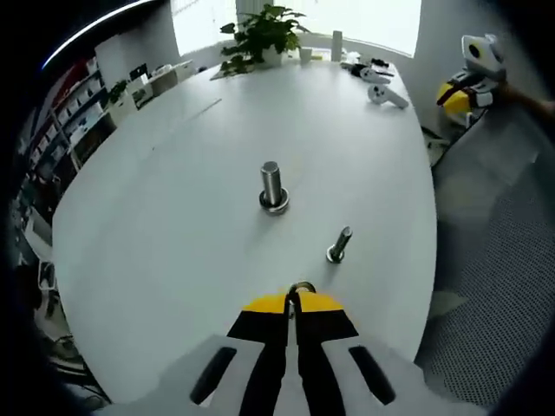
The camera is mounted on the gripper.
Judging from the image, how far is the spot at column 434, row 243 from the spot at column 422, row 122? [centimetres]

My estimate is 244.3 cm.

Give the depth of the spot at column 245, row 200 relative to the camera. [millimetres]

Estimated at 242 mm.

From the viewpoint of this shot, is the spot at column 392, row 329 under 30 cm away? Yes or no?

Yes.

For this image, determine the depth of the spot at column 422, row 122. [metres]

Around 1.696 m.

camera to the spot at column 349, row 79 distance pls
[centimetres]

That's 56.2 cm.

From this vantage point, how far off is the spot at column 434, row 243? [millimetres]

The spot at column 434, row 243 sits about 195 mm away.

